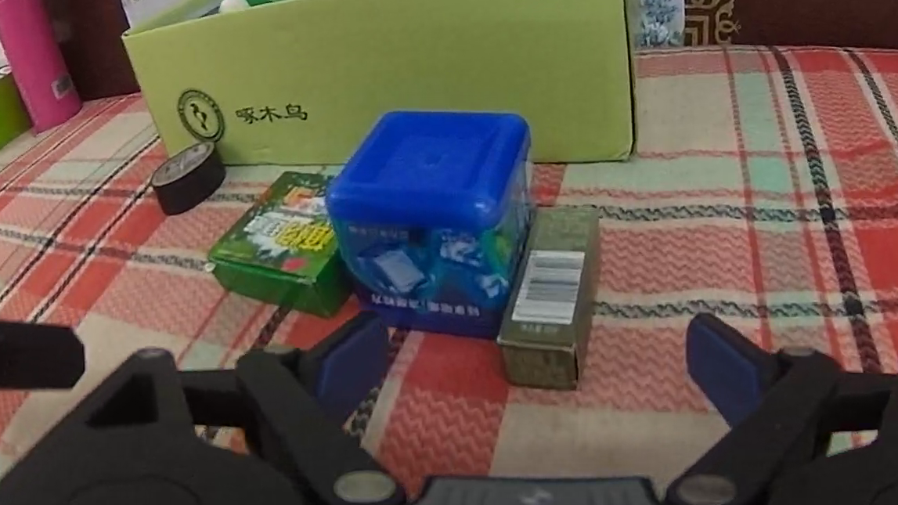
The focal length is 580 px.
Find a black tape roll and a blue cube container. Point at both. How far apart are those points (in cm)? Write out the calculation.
Black tape roll: pixel (191, 174), depth: about 26.9 cm
Blue cube container: pixel (430, 210), depth: about 15.8 cm
Gap across the image: about 15.2 cm
Depth gap = 26.9 - 15.8 = 11.1 cm
Total distance = sqrt(gap across the image^2 + depth gap^2) = sqrt(15.2^2 + 11.1^2) = 18.8 cm
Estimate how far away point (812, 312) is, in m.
0.176
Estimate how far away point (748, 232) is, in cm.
21.3
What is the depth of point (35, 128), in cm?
45.6
